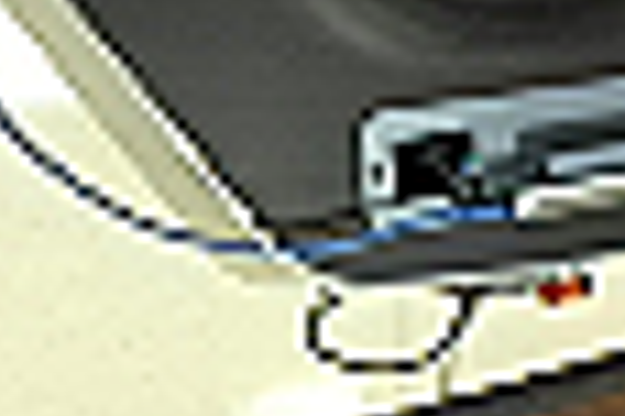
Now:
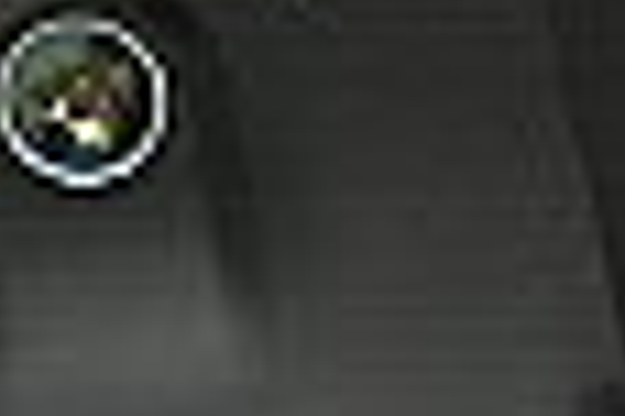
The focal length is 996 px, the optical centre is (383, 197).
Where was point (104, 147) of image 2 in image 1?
out of view
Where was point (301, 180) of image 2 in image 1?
out of view
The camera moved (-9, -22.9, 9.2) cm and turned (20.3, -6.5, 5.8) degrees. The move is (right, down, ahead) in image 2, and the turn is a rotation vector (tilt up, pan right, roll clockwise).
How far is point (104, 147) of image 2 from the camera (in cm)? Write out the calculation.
In image 1: out of view, so can't triangulate
Depth by eye ~ 31.7 cm
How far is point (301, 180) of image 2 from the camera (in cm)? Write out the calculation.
In image 1: out of view, so can't triangulate
Depth by eye ~ 33.9 cm
